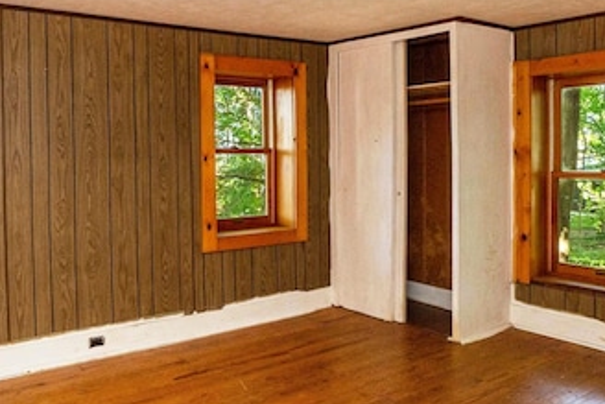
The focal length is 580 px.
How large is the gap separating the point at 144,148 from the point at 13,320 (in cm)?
145

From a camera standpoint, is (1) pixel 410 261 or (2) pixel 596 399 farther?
(1) pixel 410 261

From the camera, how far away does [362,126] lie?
509cm

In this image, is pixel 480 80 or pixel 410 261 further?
pixel 410 261

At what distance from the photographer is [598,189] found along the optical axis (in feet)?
15.4

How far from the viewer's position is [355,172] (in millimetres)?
5186

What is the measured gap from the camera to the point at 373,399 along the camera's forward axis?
355cm

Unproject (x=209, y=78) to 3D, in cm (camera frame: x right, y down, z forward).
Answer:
(-73, -97, 442)

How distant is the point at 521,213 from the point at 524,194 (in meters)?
0.15

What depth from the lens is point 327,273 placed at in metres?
5.43

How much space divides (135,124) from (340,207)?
6.81 ft

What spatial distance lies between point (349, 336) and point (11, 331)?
2.43 metres

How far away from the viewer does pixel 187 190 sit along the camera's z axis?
14.5 ft

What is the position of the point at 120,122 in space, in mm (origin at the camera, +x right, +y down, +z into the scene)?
(-1309, -570, 4008)

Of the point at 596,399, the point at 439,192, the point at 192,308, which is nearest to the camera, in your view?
the point at 596,399

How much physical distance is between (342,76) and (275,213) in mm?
1352

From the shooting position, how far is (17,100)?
11.6 feet

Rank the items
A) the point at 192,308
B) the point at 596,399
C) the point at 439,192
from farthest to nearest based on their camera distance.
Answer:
the point at 439,192
the point at 192,308
the point at 596,399

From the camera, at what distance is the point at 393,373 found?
3.95 metres

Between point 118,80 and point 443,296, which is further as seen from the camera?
point 443,296

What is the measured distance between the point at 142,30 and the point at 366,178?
225 cm

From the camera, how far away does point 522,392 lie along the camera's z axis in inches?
148

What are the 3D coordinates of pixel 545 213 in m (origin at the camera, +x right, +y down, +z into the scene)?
(1.88, 0.06, 4.95)
